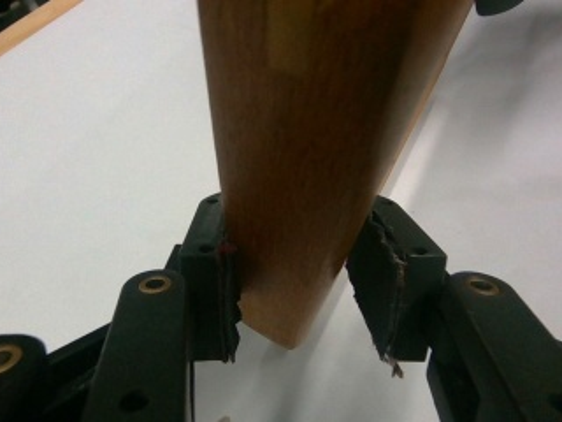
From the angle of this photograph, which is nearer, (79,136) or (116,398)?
(116,398)

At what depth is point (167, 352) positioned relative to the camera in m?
0.055

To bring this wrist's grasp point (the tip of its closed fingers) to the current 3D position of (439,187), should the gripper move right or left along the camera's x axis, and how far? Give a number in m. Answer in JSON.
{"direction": "right", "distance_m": 0.068}

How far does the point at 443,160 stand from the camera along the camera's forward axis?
0.603 feet

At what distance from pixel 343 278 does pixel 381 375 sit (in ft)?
0.124

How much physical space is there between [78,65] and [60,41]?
0.159ft

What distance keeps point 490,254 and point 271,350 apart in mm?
94

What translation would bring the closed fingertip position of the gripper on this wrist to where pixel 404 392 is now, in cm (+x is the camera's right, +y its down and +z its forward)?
(3.7, 5.8, 1.5)

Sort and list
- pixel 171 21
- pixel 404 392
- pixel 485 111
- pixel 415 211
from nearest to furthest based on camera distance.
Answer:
pixel 404 392
pixel 415 211
pixel 485 111
pixel 171 21

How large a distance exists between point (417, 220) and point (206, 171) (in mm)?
103

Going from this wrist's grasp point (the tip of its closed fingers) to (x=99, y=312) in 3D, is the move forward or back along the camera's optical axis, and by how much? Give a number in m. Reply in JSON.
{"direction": "forward", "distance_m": 0.041}

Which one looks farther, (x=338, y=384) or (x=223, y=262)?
(x=338, y=384)

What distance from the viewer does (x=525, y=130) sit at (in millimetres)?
190

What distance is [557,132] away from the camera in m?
0.188

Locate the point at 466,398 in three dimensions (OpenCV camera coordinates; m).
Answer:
(0.029, 0.030, 0.062)

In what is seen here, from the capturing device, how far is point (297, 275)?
3.26 inches

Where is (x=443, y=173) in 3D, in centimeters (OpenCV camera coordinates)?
(7.5, -1.7, 18.0)

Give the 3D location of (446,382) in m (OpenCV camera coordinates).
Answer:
(0.029, 0.030, 0.067)

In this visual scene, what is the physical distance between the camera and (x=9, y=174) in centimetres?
20.7

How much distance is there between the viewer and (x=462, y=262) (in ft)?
0.501

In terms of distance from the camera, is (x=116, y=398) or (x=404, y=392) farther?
(x=404, y=392)

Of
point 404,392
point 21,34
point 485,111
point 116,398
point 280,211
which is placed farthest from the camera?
point 21,34

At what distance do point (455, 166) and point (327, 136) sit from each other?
15.0 centimetres

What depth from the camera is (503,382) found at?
0.050 meters

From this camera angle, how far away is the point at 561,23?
23.8 centimetres

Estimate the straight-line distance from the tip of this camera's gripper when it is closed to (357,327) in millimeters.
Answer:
56

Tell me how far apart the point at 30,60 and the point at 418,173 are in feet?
0.953
